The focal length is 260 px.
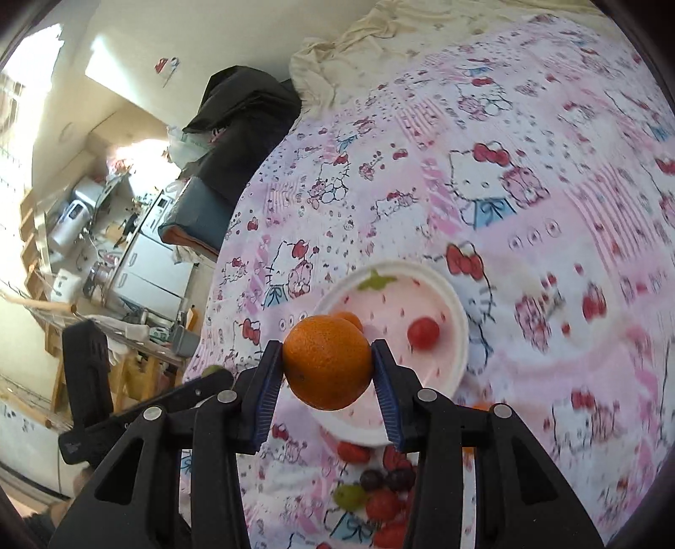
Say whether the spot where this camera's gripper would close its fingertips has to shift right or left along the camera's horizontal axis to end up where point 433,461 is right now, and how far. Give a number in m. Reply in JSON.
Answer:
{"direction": "right", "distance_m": 0.024}

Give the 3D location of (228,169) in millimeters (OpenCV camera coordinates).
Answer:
(-297, -332, 691)

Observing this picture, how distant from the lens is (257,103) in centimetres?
89.3

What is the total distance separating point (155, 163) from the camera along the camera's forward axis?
2407mm

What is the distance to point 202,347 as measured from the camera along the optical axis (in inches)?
19.05

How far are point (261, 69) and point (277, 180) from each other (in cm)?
101.1

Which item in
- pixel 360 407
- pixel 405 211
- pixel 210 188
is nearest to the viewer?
pixel 360 407

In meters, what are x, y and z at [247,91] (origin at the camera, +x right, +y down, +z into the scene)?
(-0.346, -0.827, 0.878)

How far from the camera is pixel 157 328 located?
2042mm

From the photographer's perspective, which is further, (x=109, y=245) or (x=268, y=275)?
(x=109, y=245)

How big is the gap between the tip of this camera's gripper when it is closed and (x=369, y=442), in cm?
14.1

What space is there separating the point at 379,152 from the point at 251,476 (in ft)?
1.809

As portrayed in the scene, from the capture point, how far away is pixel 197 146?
37.15 inches

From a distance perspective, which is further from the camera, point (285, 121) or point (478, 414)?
point (285, 121)

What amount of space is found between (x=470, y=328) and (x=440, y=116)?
34.0cm

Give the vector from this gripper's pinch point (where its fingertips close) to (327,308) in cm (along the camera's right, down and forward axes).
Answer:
(-0.1, -0.2, 19.7)

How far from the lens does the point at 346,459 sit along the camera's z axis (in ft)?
0.682

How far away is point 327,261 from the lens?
0.373m

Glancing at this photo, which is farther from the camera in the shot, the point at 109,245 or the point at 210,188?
the point at 109,245

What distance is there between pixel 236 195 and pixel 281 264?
330 mm

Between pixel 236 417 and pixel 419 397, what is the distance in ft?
0.189

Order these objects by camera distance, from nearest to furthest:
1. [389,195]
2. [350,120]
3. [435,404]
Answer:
[435,404]
[389,195]
[350,120]

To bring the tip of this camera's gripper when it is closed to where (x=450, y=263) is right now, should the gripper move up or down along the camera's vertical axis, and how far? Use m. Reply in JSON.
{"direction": "up", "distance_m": 0.055}

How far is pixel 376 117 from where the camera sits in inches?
18.53

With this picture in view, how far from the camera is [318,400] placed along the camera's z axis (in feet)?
0.348

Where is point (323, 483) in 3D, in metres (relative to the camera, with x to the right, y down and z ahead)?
(-0.004, 0.220, 0.220)

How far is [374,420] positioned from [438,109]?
46.7cm
